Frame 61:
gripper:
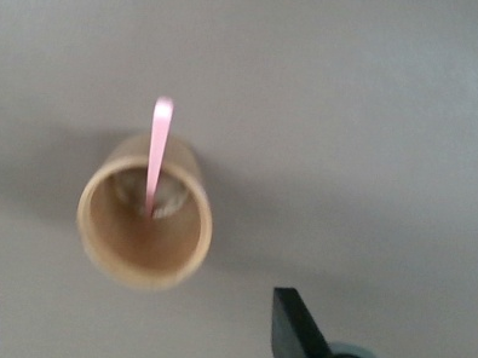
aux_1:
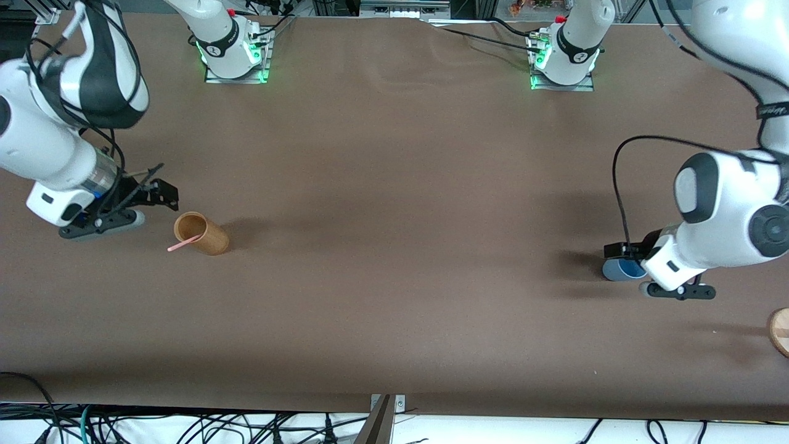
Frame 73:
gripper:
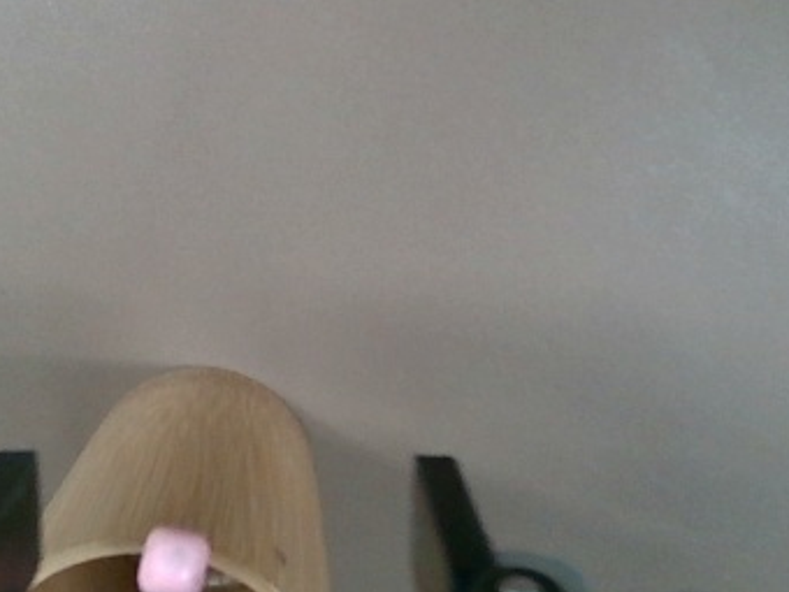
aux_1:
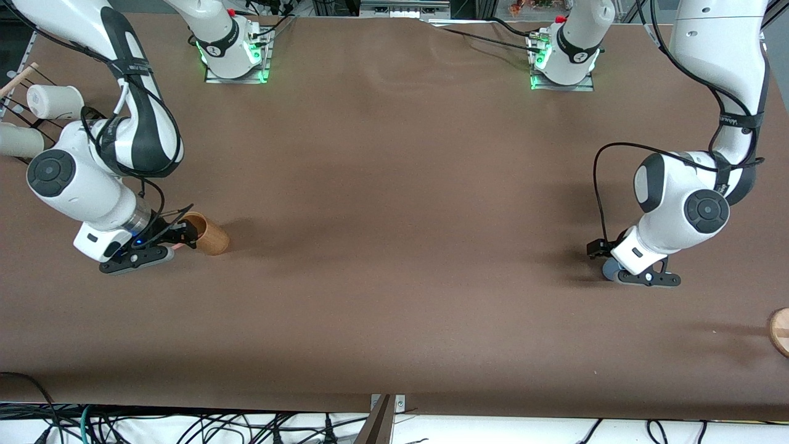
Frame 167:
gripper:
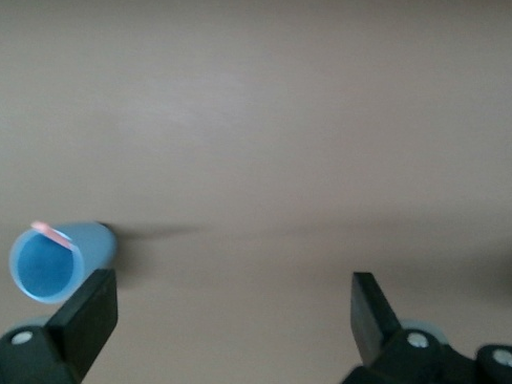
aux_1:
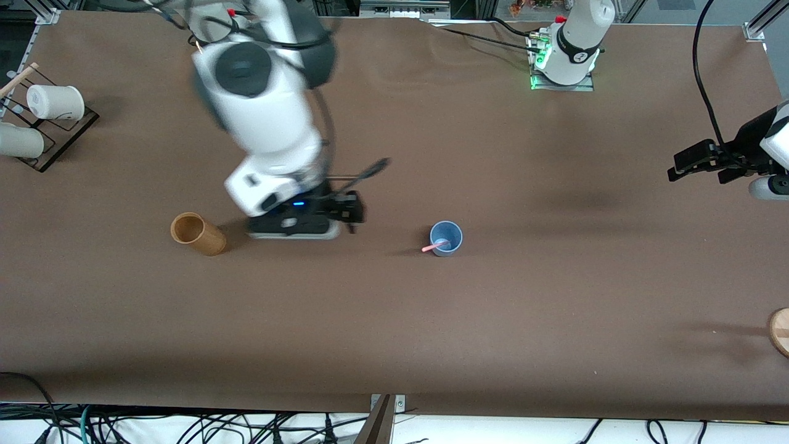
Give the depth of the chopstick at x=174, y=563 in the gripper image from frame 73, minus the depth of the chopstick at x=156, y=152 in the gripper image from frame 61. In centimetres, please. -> -5.8 cm.
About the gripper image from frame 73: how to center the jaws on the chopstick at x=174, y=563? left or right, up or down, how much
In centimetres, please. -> 1.2 cm to the left, 2.1 cm down.
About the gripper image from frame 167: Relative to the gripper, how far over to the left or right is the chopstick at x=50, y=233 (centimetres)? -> 21.8 cm to the left.
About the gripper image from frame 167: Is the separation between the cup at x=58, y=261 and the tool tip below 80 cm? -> Yes.
